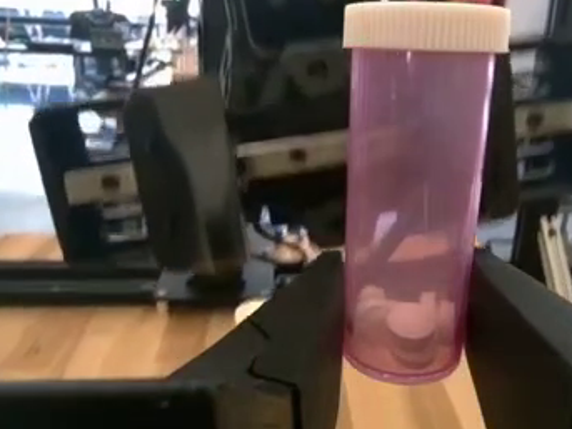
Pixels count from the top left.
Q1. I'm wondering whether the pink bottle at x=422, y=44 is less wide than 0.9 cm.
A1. no

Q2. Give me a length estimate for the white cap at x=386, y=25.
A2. 2.5 cm

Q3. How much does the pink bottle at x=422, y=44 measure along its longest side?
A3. 6.2 cm

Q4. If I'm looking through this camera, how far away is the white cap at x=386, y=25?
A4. 8.0 cm

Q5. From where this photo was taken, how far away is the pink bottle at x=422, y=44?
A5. 7.9 cm

